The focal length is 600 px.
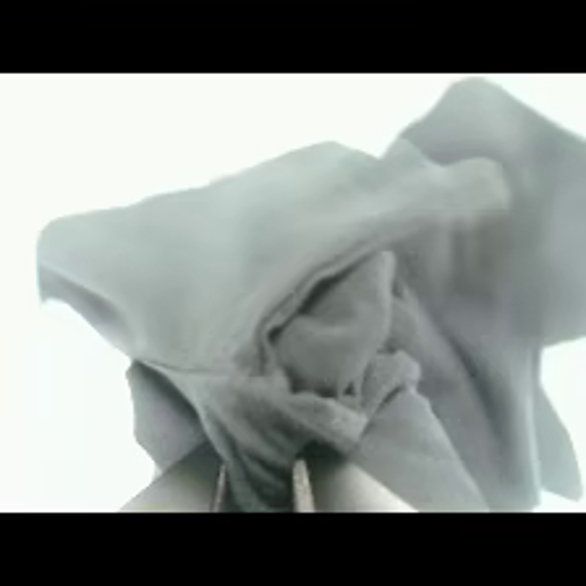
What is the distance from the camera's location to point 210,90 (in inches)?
13.02

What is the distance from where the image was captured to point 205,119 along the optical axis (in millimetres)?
332

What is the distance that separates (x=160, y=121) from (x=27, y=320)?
142 millimetres

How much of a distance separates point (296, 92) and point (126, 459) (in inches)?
9.08

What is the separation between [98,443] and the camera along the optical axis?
1.185 ft

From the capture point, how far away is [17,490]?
1.220 ft

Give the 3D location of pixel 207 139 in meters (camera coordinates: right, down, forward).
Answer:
(-0.026, -0.103, 0.333)

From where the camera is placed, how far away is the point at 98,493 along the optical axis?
364 mm

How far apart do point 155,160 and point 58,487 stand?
205 mm

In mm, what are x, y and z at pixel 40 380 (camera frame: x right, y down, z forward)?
(-130, 33, 364)

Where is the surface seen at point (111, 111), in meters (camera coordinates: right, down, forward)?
(-0.082, -0.123, 0.343)

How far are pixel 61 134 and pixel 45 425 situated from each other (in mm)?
173

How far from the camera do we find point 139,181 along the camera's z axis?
34.1 cm

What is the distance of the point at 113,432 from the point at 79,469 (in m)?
0.03

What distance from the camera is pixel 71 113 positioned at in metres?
0.35

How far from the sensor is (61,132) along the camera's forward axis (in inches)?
13.74

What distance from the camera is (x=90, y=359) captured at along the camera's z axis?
357 millimetres
